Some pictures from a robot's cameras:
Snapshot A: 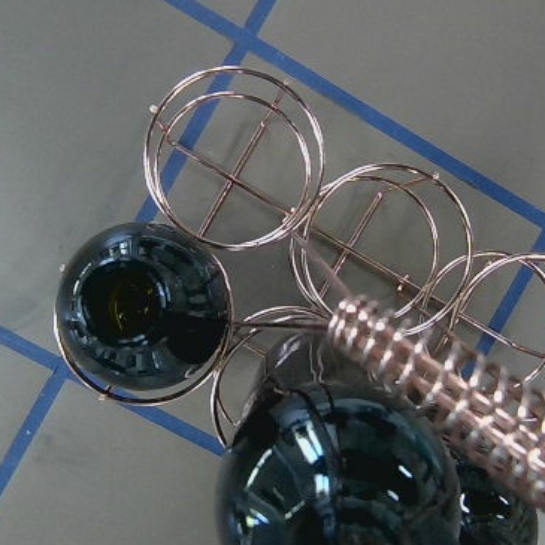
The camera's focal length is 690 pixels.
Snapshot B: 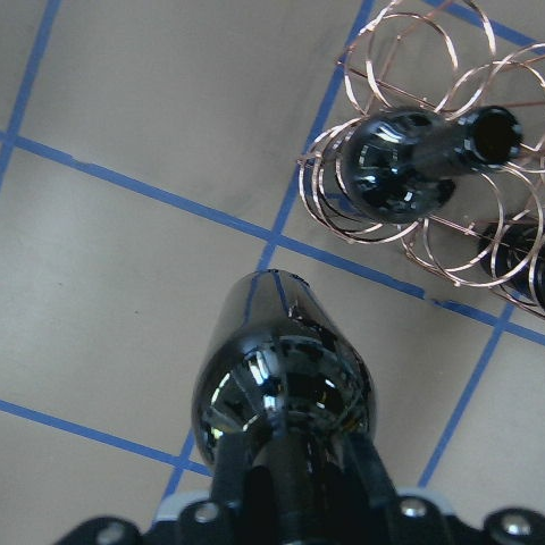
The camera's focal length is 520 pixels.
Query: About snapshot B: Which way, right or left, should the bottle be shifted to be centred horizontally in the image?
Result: left
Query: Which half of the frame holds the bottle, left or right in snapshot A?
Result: left
